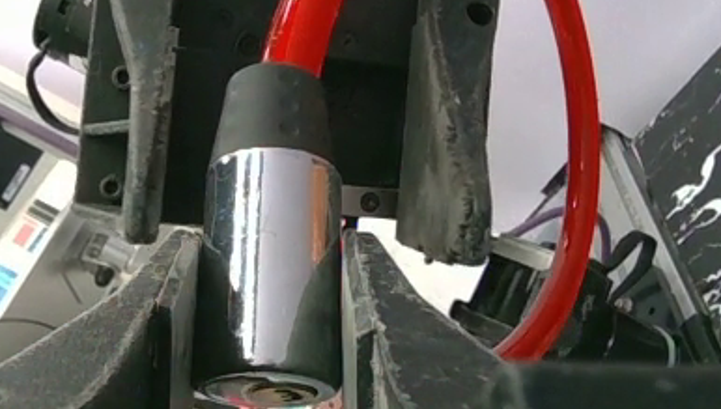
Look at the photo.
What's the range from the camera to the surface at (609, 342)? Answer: 52.7 centimeters
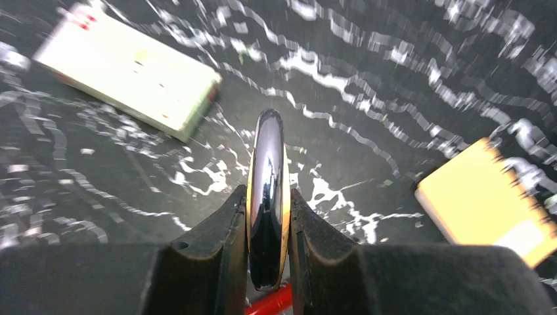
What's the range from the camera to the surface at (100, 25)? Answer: 20.6 centimeters
